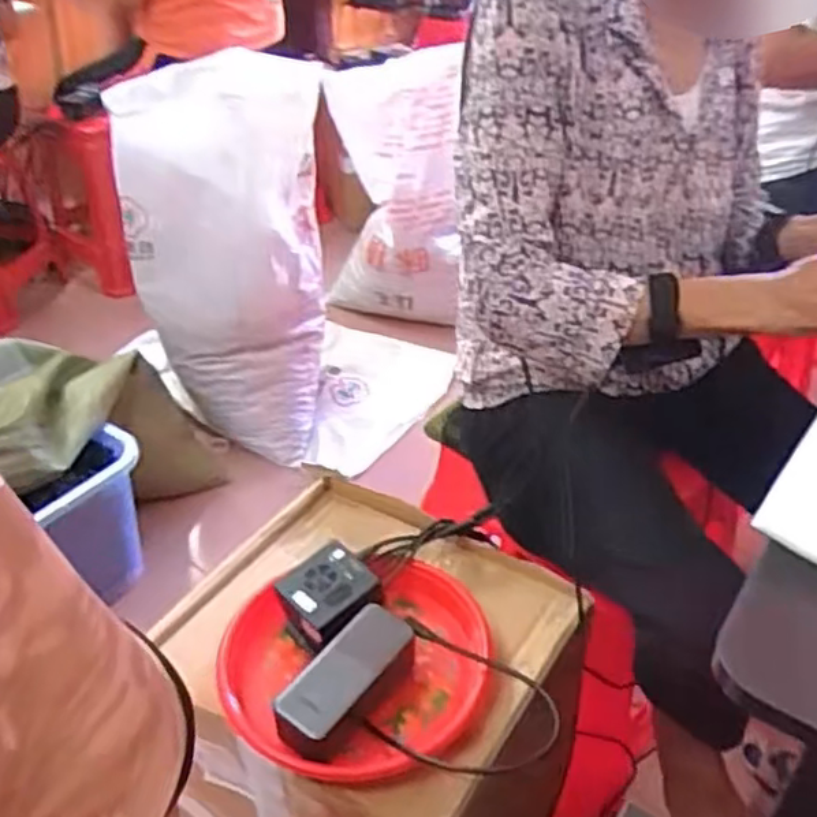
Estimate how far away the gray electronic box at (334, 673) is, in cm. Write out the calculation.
Edge pixels: (402, 618), (294, 730)
Actual size: about 13.0 cm
Size in the image = sqrt((402 - 294)^2 + (730 - 618)^2) = 156 px
Focal length: about 840 px
Depth = focal length * actual size / size in the image = 840 * 13.0 / 156 = 70.0 cm
